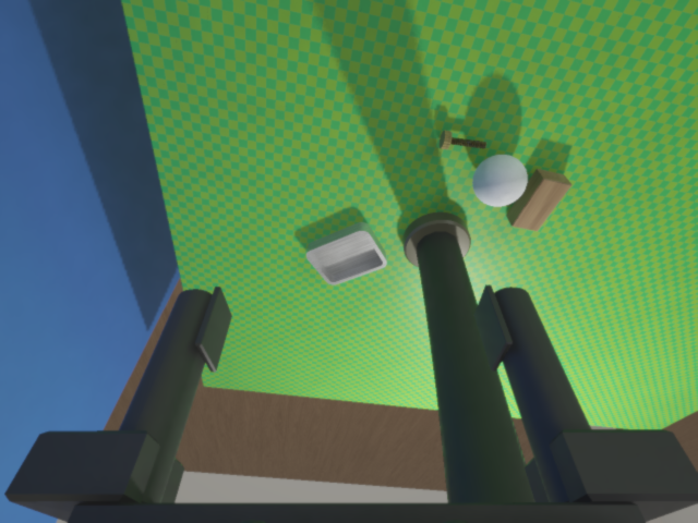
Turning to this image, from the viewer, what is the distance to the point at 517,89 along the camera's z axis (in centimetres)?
36.3

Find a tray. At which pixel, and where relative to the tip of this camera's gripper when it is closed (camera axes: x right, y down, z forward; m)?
(347, 254), offset (-0.004, -0.023, 0.400)

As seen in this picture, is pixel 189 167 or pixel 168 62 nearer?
pixel 168 62

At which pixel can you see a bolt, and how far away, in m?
(461, 142), 0.389 m

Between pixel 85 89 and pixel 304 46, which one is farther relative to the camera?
pixel 85 89

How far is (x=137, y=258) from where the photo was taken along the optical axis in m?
0.766

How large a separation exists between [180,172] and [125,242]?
0.365 meters

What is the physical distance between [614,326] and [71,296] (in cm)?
90.3

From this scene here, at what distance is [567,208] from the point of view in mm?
460

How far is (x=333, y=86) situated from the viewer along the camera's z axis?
1.197 feet

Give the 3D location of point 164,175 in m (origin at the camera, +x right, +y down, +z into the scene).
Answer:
(-0.226, -0.105, 0.440)

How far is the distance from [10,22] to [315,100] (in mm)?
354

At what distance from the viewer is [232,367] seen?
0.749 meters

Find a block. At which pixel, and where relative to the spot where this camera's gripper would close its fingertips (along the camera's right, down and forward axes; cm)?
[538,199], offset (22.2, -8.5, 30.6)

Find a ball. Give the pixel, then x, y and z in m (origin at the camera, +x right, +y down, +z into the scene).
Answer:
(500, 180), at (0.158, -0.085, 0.377)

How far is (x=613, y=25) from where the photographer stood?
32.4 cm

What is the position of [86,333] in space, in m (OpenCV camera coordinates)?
(-0.453, 0.125, 0.620)

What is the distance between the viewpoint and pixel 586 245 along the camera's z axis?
50.2 cm

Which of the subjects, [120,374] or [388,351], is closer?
[388,351]

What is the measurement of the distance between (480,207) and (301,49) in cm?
27.9

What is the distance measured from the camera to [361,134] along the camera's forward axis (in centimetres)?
39.9
